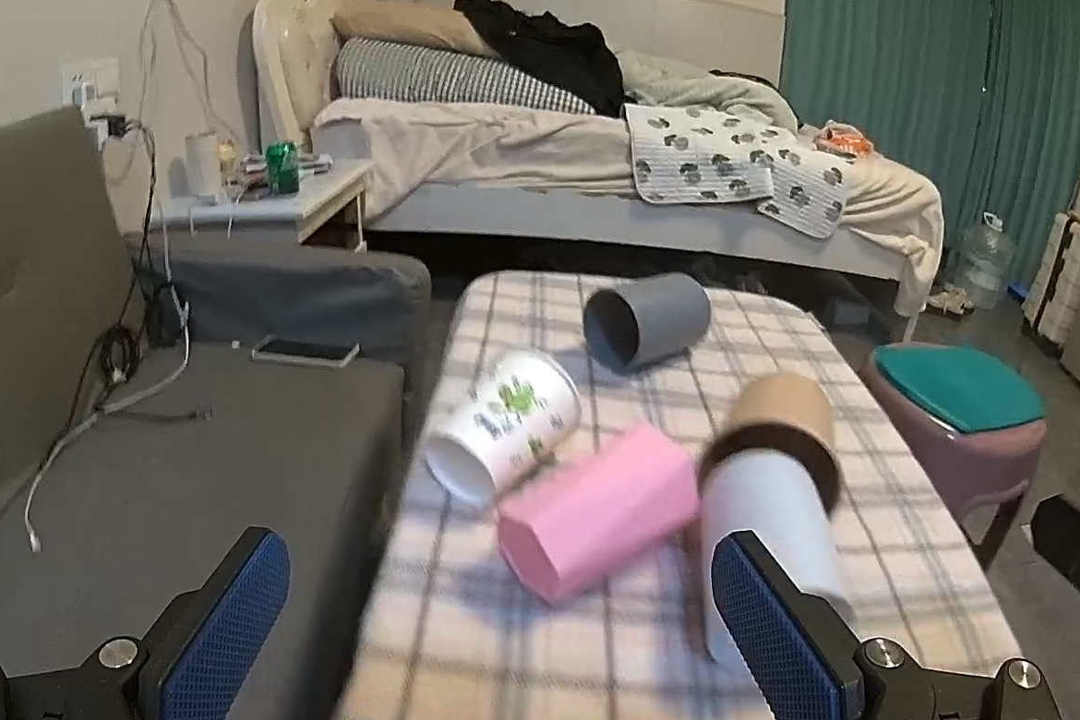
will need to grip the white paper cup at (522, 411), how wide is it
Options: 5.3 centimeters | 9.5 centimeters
5.3 centimeters
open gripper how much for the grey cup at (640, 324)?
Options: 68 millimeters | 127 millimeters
68 millimeters
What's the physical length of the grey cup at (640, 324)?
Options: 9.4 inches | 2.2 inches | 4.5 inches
4.5 inches
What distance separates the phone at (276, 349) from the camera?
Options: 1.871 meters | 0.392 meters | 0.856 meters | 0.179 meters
0.856 meters
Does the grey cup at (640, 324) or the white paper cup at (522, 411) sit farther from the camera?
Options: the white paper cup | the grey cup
the grey cup
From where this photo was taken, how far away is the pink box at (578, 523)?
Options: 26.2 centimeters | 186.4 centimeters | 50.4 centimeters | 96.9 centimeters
26.2 centimeters
